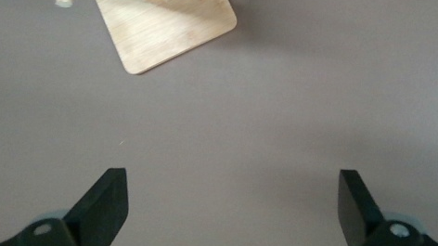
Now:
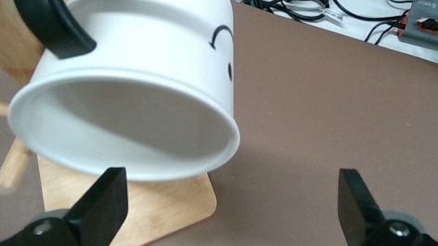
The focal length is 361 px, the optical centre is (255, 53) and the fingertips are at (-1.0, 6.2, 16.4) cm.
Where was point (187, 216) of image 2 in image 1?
[214, 30]
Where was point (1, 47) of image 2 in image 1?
out of view
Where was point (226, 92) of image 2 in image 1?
out of view
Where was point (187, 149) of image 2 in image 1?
out of view
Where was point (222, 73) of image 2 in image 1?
out of view
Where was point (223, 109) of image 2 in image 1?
out of view
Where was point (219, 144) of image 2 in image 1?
out of view
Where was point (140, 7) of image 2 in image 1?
out of view
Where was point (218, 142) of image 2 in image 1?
out of view
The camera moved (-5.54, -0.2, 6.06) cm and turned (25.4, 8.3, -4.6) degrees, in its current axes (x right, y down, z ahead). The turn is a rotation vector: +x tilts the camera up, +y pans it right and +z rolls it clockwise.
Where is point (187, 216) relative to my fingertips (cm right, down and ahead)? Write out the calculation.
Match in image 1: (214, 30)
Lens distortion: small
With the camera's turn undone = (214, 30) rotated by (-25.4, -8.3, 4.6) degrees = (149, 193)
Shift in x = 149 - 187 = -38 px
Pixels from centre = 149 - 255 = -106 px
Depth = (focal length * move right - pixels from centre * move ahead) / shift = (361 * (-5.54) - (-106) * 6.06) / (-38) = (-1999.94 - (-642.36)) / (-38) = -1357.58 / (-38) = 35.7 cm
Right of the camera ≈ -6.7 cm
Down from the camera ≈ 16.4 cm
Offset = (right, down, depth) - fingertips = (-6.7, 16.4, 35.7) - (-1.0, 6.2, 16.4) = (-5.7, 10.2, 19.3) cm
Would closing now pinch that exact spot? no
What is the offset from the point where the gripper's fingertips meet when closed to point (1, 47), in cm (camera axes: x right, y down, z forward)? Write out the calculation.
Match in image 1: out of view, so can't triangulate
Estimated depth ≈ 15.7 cm
Right of the camera ≈ -11.2 cm
Down from the camera ≈ -0.2 cm
Offset = (right, down, depth) - fingertips = (-11.2, -0.2, 15.7) - (-1.0, 6.2, 16.4) = (-10.2, -6.4, -0.7) cm
Would closing now pinch that exact spot? no
